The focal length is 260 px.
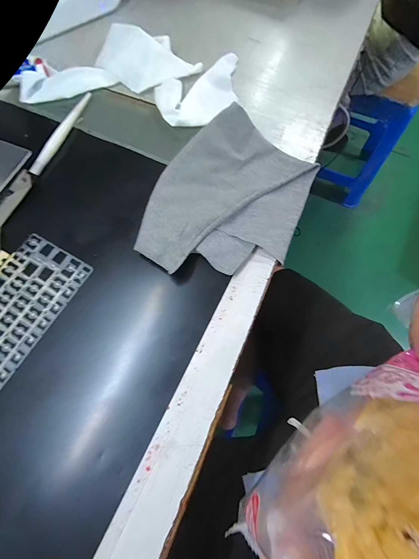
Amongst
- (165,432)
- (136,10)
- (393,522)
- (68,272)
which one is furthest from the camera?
(136,10)

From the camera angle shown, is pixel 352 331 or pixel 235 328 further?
pixel 352 331

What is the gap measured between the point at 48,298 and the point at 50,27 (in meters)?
0.377

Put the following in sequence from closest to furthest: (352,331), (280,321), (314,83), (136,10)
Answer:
1. (314,83)
2. (136,10)
3. (352,331)
4. (280,321)

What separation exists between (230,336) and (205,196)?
0.451 ft

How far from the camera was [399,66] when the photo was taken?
773mm

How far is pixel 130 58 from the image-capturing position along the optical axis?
12.51 inches

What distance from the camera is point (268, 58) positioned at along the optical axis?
34.1cm

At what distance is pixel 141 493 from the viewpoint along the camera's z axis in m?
0.188

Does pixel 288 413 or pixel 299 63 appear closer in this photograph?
pixel 299 63

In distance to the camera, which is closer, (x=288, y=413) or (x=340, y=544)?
(x=340, y=544)

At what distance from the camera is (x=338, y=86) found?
315mm

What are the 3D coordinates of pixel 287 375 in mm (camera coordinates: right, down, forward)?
(176, 216, 578)

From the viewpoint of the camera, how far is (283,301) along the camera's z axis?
0.628 meters

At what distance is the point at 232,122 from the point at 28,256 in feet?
0.782

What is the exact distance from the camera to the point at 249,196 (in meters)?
0.253

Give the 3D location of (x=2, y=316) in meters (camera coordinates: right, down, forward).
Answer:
(-0.185, 0.033, 0.231)

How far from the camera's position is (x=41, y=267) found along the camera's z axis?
0.245 m

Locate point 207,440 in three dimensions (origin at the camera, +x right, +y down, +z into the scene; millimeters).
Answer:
(-2, 124, 199)

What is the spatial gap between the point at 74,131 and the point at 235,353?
30.6 cm

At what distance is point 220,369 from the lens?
8.44 inches

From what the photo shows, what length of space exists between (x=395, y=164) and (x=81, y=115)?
5.231 ft

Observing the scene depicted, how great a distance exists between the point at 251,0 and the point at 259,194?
345mm
